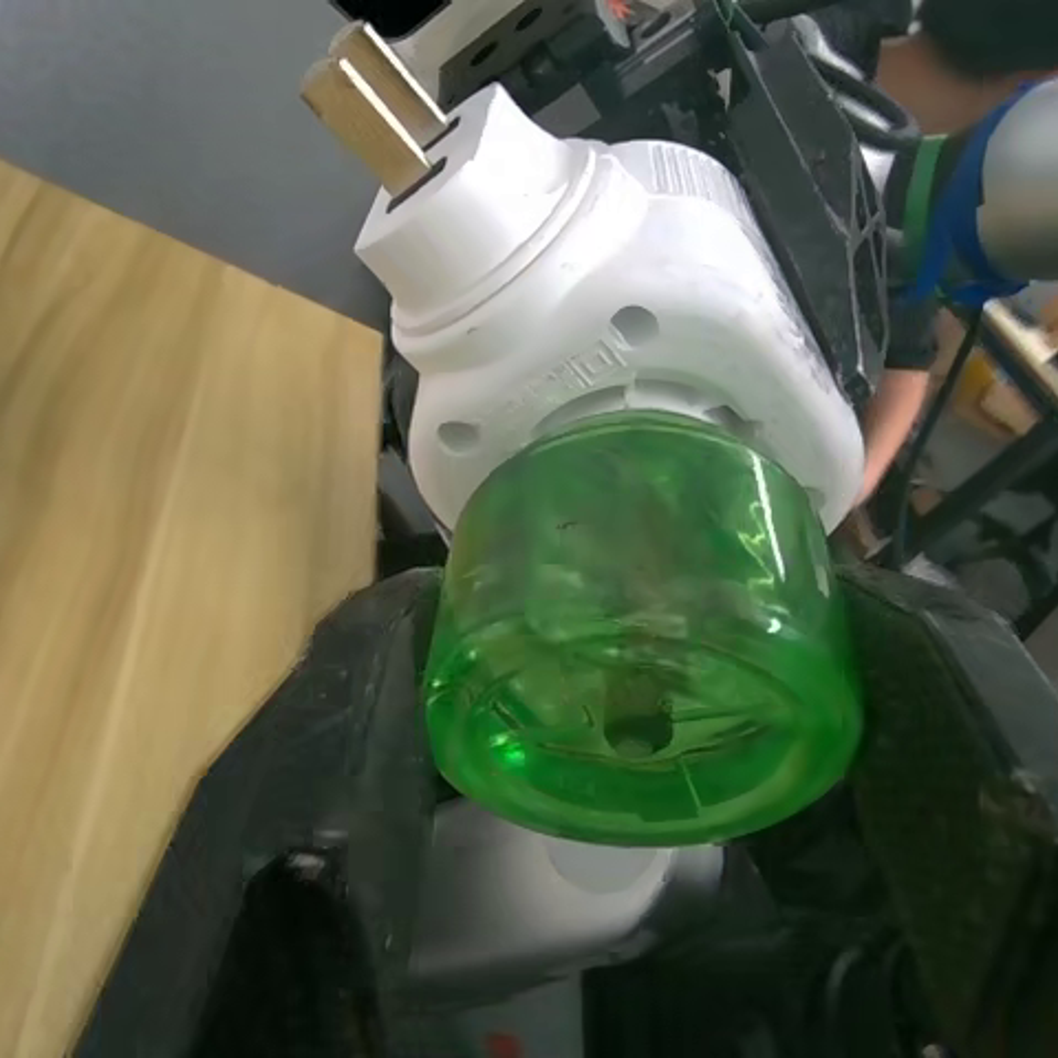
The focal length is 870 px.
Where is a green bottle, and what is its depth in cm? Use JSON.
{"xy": [640, 673], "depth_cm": 7.9}
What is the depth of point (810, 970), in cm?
37.2
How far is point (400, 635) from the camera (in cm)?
8.1
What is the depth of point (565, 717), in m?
0.08
